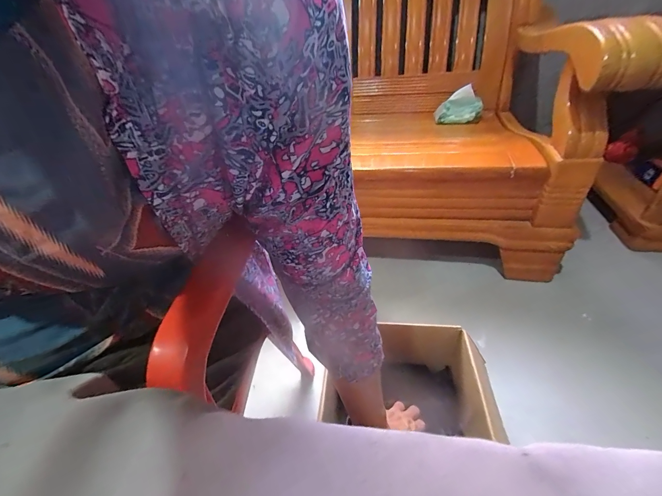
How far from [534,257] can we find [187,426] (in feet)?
2.945

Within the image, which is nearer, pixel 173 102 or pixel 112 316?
pixel 173 102

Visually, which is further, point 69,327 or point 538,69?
point 538,69

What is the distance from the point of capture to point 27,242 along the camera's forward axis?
0.508ft

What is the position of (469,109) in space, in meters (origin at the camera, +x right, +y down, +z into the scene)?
(0.454, -0.454, 0.983)

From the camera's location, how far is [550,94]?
1.104 meters

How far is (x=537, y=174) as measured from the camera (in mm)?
693

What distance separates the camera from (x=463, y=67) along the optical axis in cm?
100.2

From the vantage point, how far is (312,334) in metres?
0.336

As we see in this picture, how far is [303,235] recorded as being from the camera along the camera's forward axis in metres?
0.228

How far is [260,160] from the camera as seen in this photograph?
0.171 m

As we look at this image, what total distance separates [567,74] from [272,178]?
2.324ft

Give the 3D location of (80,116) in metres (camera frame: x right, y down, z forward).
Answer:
(-0.106, -0.056, 0.127)

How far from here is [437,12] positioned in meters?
0.966

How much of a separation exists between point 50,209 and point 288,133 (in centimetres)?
12.2

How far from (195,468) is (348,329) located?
0.217m

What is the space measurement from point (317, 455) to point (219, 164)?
0.153 m

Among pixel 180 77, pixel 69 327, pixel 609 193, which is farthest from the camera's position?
pixel 609 193

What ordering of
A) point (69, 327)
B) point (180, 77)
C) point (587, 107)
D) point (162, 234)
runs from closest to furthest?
point (180, 77) → point (162, 234) → point (69, 327) → point (587, 107)

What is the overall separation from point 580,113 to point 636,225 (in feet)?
1.954

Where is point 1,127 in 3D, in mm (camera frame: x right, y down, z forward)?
(-136, -50, 124)

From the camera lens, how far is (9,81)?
0.119 m

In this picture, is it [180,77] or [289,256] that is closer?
[180,77]
